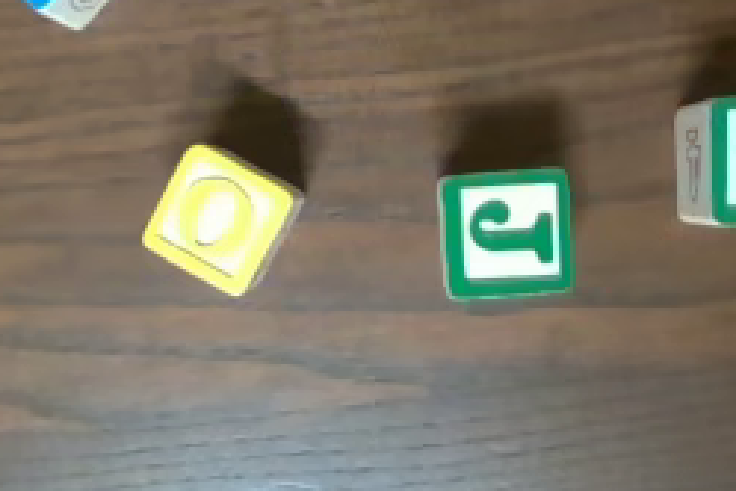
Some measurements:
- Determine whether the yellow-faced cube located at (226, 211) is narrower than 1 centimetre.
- no
